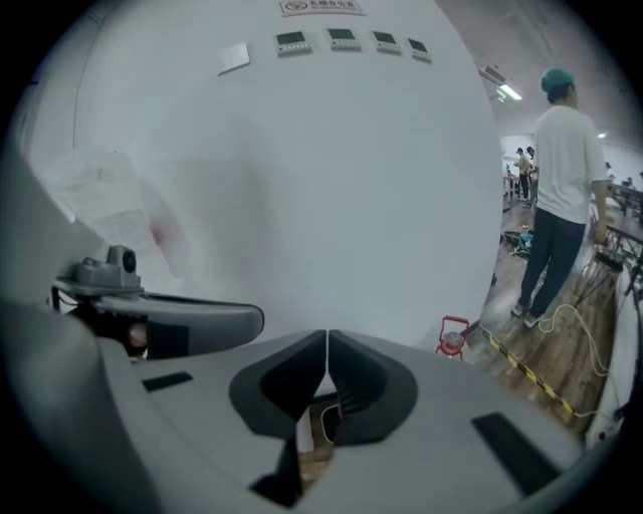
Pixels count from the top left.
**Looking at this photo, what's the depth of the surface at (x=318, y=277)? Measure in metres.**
0.407 meters.

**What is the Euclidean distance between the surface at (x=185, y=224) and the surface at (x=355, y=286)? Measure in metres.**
0.488 meters.

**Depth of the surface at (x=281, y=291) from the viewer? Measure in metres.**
0.404 meters.

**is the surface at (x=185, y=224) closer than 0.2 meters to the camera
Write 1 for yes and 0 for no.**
0

